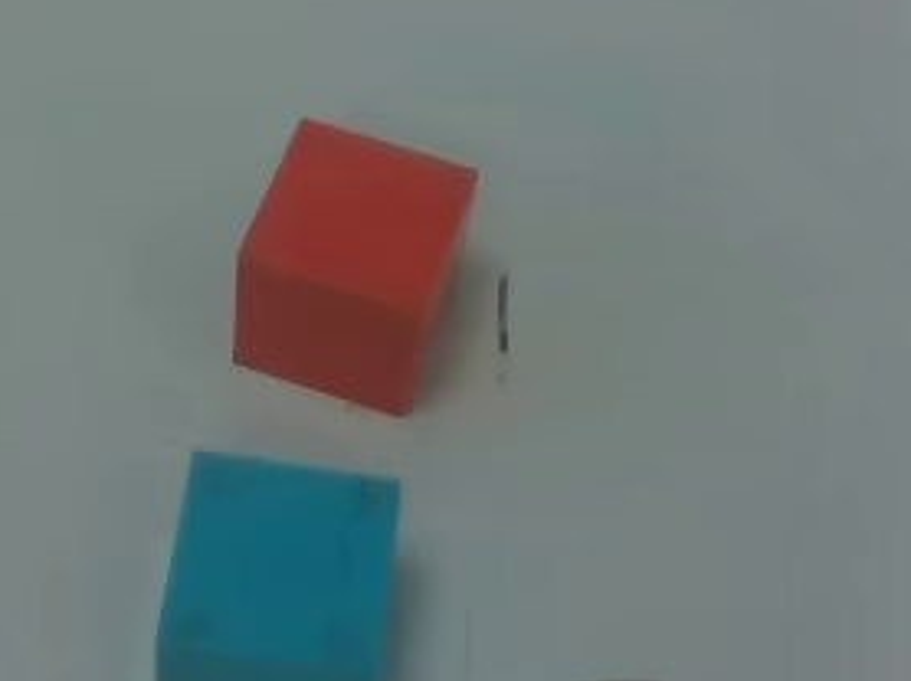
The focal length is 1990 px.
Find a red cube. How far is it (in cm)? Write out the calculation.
Location: (355, 257)
Edges: (308, 385), (389, 142)
Span in pixels = √((389 - 308)² + (385 - 142)²) = 256 px
Real span ≈ 5.4 cm
Distance from the camera = focal length · real span / span in pixels = 1990 · 5.4 / 256 = 42.0 cm
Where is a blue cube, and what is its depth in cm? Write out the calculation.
Location: (280, 604)
Edges: (165, 591), (396, 622)
Span in pixels = √((396 - 165)² + (622 - 591)²) = 233 px
Real span ≈ 4.2 cm
Distance from the camera = focal length · real span / span in pixels = 1990 · 4.2 / 233 = 35.9 cm
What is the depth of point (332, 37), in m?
0.498
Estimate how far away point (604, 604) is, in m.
0.404
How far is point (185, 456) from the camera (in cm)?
41.8
